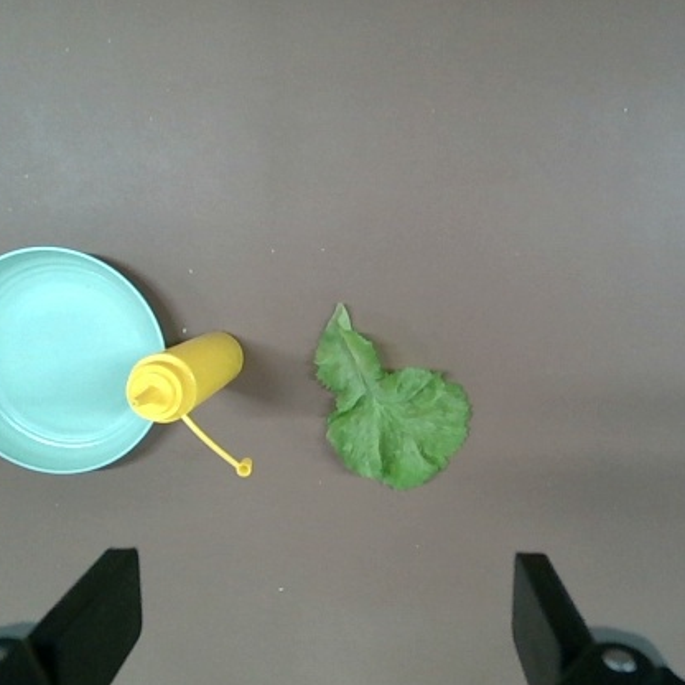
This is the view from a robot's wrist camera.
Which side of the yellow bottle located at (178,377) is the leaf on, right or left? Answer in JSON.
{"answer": "right"}
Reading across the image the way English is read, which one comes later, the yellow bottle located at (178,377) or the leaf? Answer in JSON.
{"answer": "the leaf"}
